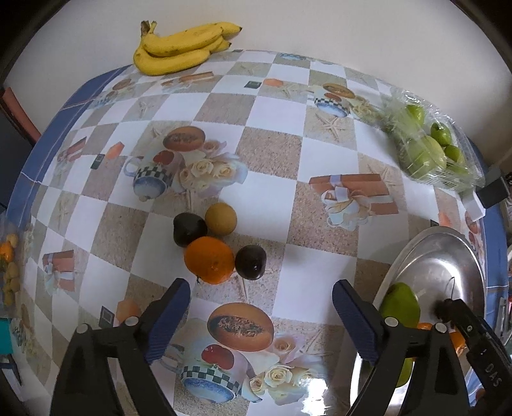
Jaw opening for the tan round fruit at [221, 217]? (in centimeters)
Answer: 2.6 cm
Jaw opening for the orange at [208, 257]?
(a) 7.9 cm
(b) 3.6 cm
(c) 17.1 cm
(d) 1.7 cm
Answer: b
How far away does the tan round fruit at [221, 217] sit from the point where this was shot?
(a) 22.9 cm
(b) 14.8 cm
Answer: b
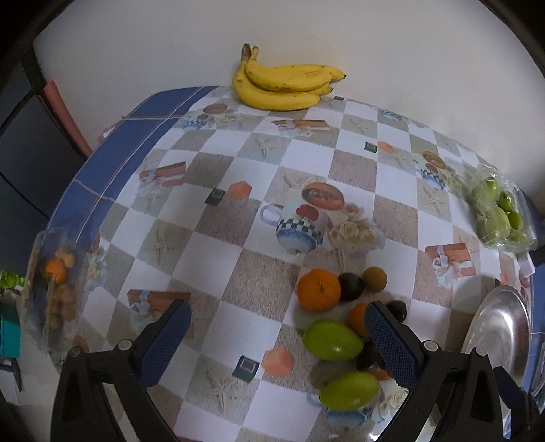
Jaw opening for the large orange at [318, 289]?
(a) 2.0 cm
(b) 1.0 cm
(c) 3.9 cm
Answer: c
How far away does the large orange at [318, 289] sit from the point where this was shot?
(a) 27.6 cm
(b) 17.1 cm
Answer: b
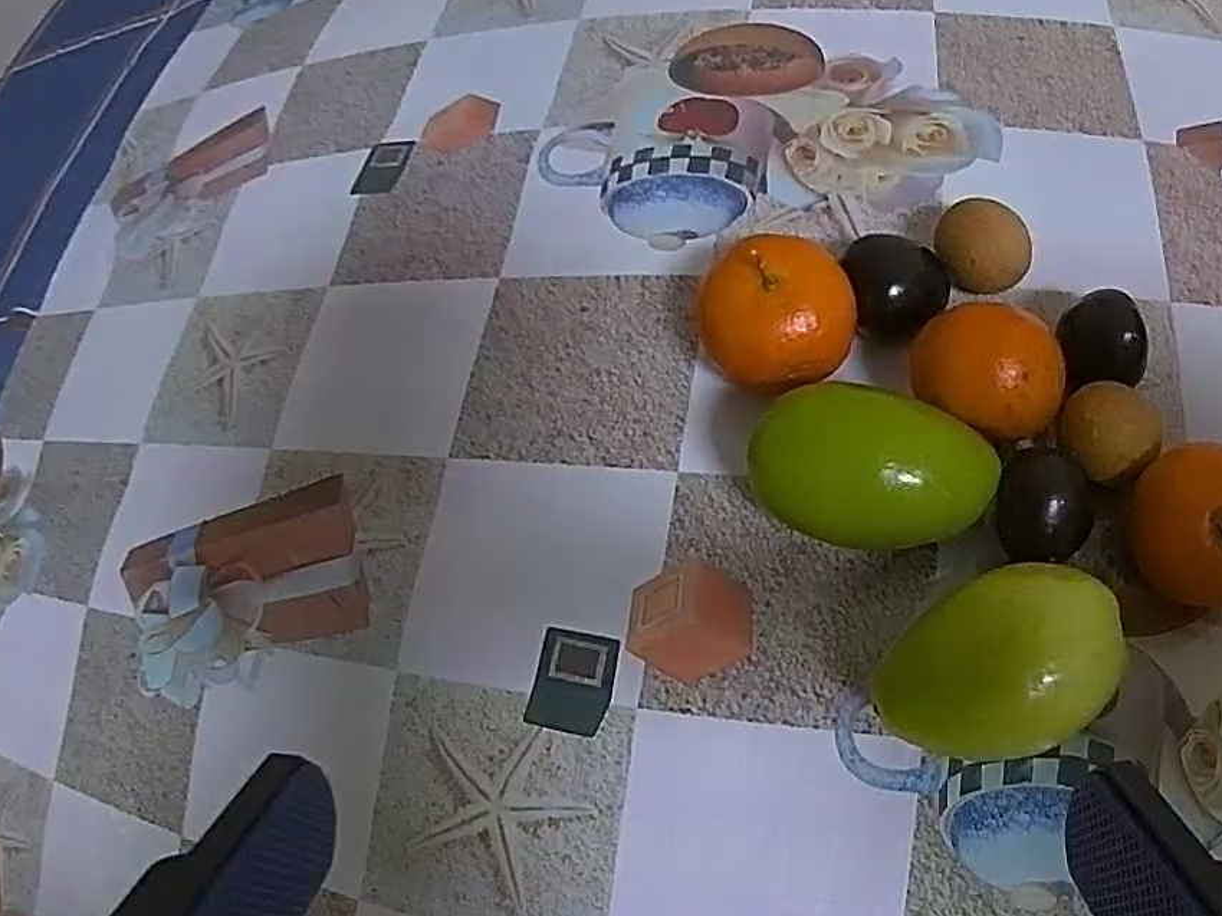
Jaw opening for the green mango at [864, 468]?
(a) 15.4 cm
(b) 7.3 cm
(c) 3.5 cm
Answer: c
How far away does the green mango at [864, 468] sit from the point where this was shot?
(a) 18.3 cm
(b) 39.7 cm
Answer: a
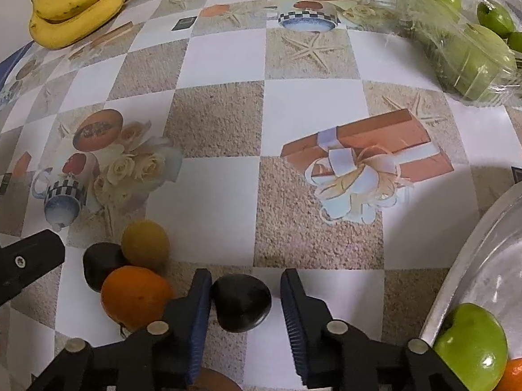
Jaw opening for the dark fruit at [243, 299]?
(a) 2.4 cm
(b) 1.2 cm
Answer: a
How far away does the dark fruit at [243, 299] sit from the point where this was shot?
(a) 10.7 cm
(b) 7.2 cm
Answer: a
